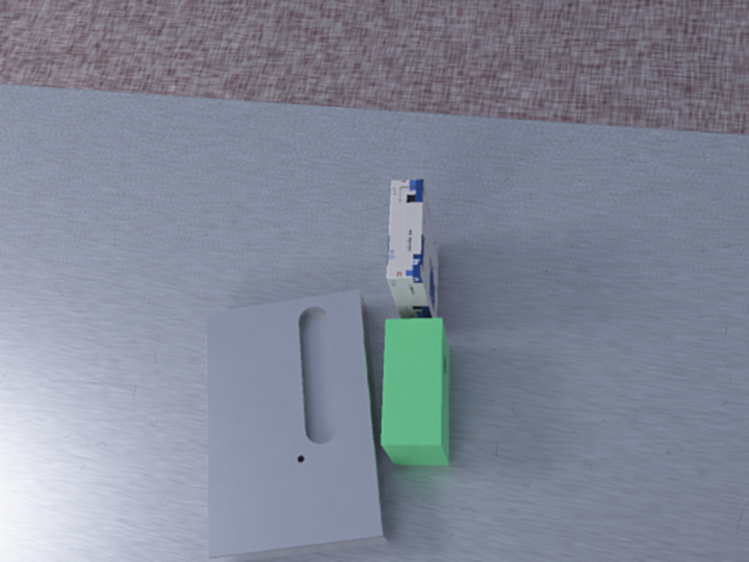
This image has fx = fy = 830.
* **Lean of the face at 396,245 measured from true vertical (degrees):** 90°
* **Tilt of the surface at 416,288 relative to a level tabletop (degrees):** 90°
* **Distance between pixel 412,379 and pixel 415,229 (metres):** 0.11 metres
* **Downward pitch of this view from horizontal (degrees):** 64°
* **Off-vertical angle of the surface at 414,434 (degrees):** 90°
